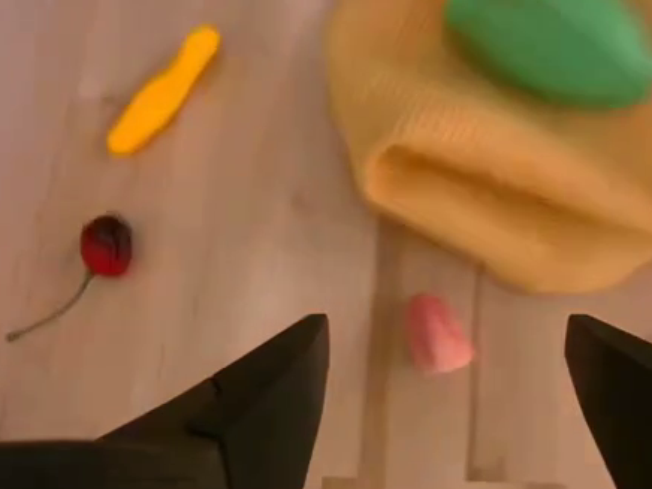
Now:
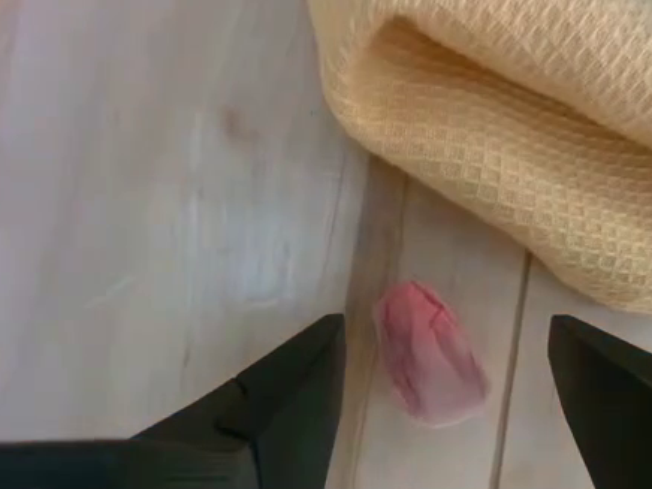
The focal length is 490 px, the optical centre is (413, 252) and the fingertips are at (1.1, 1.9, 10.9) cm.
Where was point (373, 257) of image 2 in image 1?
[389, 274]
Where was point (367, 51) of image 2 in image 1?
[380, 161]
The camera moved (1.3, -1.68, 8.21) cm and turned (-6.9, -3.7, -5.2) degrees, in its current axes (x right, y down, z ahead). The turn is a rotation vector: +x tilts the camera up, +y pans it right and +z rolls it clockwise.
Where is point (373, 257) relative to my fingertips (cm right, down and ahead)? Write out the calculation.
Same point in image 1: (389, 274)
Lens distortion: small
Without the rotation = (389, 274) rotated by (6.9, 3.7, 5.2) degrees = (421, 214)
Disparity in x = 421 - 373 = 48 px
Pixels from centre = 421 - 413 = 8 px
Depth = (focal length × move right - pixels from centre × move ahead) / disparity = (490 × 1.3 - 8 × 8.21) / 48 = (637 - 65.68) / 48 = 571.32 / 48 = 11.9 cm
Right of the camera = (x - centre x) × depth / focal length = (373 - 413) × 11.9 / 490 = -1.0 cm
Down from the camera = (y - centre y) × depth / focal length = (257 - 252) × 11.9 / 490 = 0.1 cm
From the fingertips = (right, down, depth) - fingertips = (-1.0, 0.1, 11.9) - (1.1, 1.9, 10.9) = (-2.1, -1.8, 1.0) cm
Between the fingers? no
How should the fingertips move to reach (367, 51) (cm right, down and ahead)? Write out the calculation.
Same point in image 1: (380, 161)
Lens distortion: small
Without the rotation = (380, 161) rotated by (6.9, 3.7, 5.2) degrees = (423, 97)
Disparity in x = 423 - 367 = 56 px
Pixels from centre = 423 - 413 = 10 px
Depth = (focal length × move right - pixels from centre × move ahead) / disparity = (490 × 1.3 - 10 × 8.21) / 56 = (637 - 82.1) / 56 = 554.9 / 56 = 9.9 cm
Right of the camera = (x - centre x) × depth / focal length = (367 - 413) × 9.9 / 490 = -0.9 cm
Down from the camera = (y - centre y) × depth / focal length = (51 - 252) × 9.9 / 490 = -4.1 cm
From the fingertips = (right, down, depth) - fingertips = (-0.9, -4.1, 9.9) - (1.1, 1.9, 10.9) = (-2.0, -6.0, -1.0) cm
Between the fingers? no
